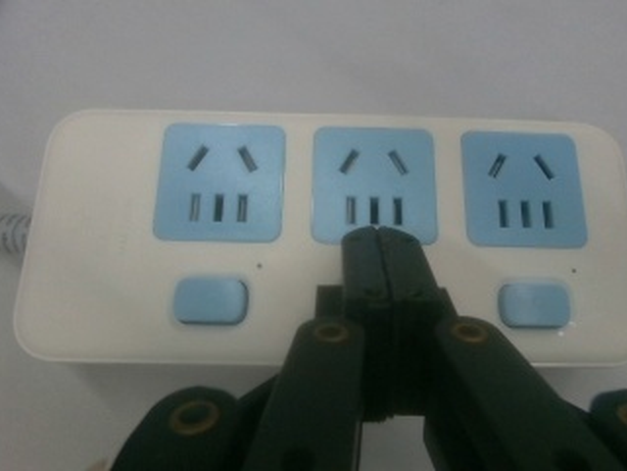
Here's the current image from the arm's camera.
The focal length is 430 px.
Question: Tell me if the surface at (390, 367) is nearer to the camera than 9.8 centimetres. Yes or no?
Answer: Yes.

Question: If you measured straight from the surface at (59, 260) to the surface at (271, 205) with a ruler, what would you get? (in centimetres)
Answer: 5.6

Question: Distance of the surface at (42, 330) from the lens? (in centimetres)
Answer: 11.0

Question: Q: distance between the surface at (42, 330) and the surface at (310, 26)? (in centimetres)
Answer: 13.6

